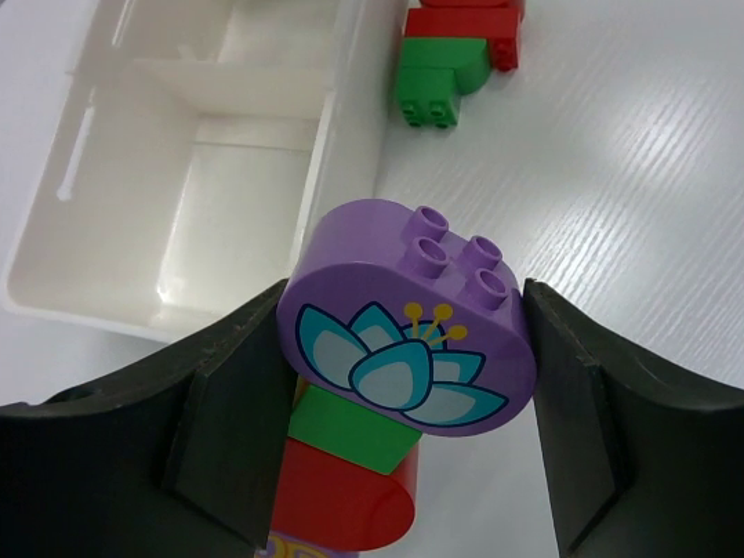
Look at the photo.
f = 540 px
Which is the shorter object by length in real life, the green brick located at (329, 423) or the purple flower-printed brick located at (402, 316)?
green brick

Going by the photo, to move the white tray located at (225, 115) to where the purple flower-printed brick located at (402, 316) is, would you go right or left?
right

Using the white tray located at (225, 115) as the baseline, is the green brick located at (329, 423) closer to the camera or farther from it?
closer

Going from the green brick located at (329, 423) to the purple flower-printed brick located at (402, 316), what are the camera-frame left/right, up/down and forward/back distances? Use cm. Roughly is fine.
2 right / 3 up / 2 back

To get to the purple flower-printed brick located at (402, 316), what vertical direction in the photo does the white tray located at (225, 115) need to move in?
down

